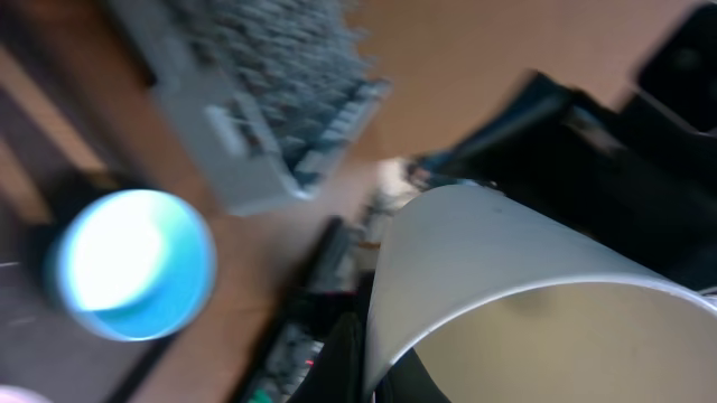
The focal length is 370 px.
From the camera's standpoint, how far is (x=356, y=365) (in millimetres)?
69

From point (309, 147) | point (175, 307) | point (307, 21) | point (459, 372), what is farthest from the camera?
point (307, 21)

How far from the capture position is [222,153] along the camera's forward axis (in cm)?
39.5

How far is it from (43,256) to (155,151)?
13.7 cm

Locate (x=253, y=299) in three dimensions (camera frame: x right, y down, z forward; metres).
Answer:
(-0.135, 0.122, 0.454)

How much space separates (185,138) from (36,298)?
0.199 meters

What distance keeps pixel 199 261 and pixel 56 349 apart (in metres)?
0.119

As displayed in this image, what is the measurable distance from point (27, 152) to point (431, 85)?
73.4 centimetres

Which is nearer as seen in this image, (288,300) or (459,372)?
(459,372)

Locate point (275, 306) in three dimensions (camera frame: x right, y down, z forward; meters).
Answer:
(-0.116, 0.140, 0.488)

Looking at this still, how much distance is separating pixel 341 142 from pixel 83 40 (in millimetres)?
309

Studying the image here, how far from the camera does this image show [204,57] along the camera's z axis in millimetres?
335

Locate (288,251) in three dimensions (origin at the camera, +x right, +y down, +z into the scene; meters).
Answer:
(-0.107, 0.072, 0.531)

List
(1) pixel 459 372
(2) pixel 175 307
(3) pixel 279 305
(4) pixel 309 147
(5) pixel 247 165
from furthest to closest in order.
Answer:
1. (4) pixel 309 147
2. (3) pixel 279 305
3. (5) pixel 247 165
4. (2) pixel 175 307
5. (1) pixel 459 372

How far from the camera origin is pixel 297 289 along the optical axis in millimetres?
525

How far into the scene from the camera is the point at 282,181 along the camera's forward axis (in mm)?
396

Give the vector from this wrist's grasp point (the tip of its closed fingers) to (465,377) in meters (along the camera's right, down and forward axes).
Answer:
(0.038, 0.029, 0.035)

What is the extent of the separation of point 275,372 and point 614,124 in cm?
42.3

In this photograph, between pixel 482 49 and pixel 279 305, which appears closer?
pixel 279 305

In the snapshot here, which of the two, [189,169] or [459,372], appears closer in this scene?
[459,372]

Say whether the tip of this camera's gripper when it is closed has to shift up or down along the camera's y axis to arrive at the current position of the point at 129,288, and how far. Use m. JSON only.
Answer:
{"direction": "down", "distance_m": 0.042}

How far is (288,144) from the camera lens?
543mm

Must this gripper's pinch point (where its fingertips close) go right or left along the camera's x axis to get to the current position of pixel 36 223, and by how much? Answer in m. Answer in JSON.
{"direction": "left", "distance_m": 0.239}

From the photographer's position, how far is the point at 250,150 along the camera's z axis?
38.5 cm

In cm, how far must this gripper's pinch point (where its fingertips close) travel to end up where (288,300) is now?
43.8

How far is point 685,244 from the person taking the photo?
15.9 centimetres

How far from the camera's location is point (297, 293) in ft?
1.689
